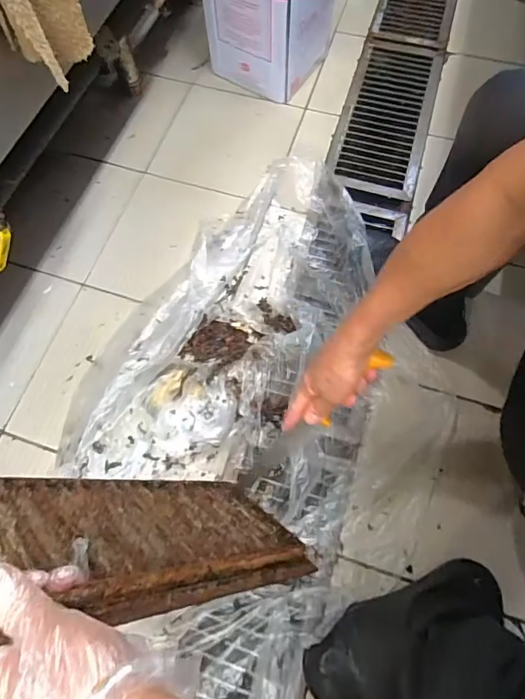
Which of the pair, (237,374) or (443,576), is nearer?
(443,576)

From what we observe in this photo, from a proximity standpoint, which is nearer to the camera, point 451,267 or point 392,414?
point 451,267

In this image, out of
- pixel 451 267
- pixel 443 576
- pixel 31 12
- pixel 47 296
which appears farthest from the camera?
pixel 47 296

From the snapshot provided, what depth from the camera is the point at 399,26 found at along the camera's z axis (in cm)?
113.9

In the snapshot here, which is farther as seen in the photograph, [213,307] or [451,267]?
[213,307]

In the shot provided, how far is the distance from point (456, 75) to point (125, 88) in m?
0.872

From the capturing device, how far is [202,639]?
755 millimetres

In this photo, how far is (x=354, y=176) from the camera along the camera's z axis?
98.8cm

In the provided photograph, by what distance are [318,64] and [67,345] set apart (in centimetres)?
90.9

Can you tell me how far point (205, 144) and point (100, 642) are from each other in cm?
96.8

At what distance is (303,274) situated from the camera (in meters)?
0.886

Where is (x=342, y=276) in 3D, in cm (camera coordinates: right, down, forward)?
(16.1, -15.8, 89.6)

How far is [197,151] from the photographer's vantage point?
1013mm

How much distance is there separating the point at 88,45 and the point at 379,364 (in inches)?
21.87

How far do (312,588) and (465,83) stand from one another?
3.996 ft

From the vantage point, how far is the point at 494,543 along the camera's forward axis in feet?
2.527

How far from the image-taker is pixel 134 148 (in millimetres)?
1022

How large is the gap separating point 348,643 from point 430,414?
0.364m

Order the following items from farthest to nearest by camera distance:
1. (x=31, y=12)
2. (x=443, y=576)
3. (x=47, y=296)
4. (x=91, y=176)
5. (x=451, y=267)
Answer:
1. (x=91, y=176)
2. (x=47, y=296)
3. (x=443, y=576)
4. (x=31, y=12)
5. (x=451, y=267)

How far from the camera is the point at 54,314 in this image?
0.905 metres

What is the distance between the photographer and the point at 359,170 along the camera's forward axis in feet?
3.260

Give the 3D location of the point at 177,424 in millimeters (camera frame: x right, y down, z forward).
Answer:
(-140, 112, 784)

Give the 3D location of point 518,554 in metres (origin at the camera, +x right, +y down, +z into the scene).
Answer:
(0.398, 0.303, 0.762)
